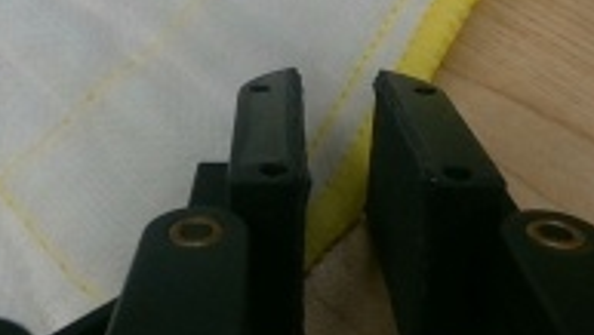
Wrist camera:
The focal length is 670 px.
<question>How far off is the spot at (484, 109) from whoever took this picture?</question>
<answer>Estimated at 0.122 metres.</answer>
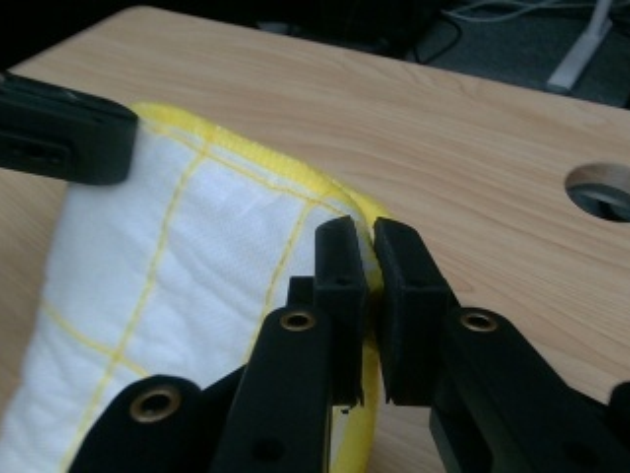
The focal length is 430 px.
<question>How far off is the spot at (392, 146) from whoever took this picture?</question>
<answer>Estimated at 0.293 metres.</answer>
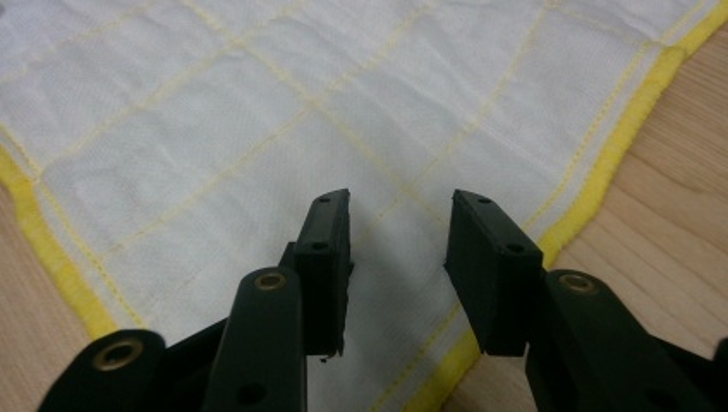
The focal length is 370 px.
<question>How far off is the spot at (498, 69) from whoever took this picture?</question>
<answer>Estimated at 0.145 metres.</answer>
